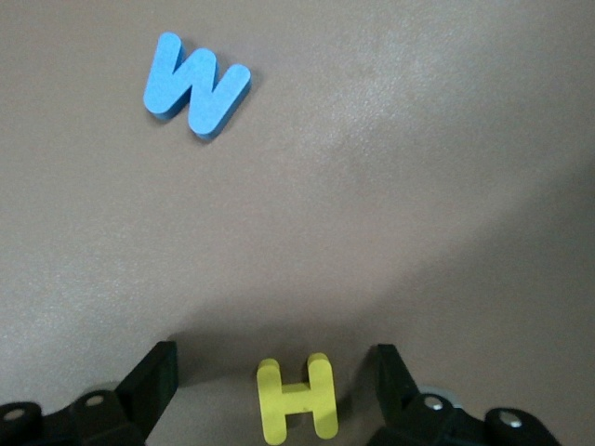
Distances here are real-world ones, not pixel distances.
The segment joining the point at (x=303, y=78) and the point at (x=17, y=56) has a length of 11.5 cm.
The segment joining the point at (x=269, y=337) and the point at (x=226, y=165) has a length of 7.1 cm.
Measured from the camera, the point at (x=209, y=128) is 13.7 cm away.
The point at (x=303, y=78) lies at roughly 14.5 cm from the camera.
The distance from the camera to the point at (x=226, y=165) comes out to 14.4 cm.
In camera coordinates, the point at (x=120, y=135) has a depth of 14.4 cm.
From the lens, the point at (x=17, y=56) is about 14.3 cm away.
